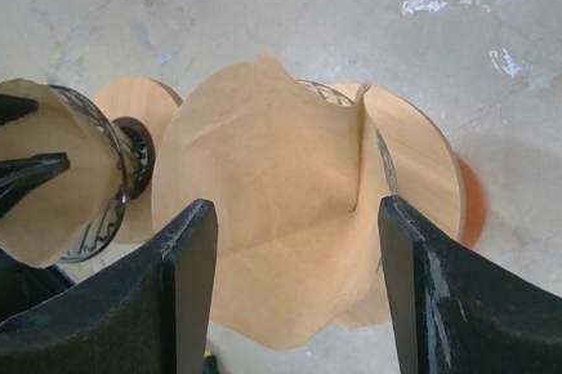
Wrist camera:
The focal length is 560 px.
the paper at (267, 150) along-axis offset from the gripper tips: 60 mm
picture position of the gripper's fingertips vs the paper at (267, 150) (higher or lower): lower
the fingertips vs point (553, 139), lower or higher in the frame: lower
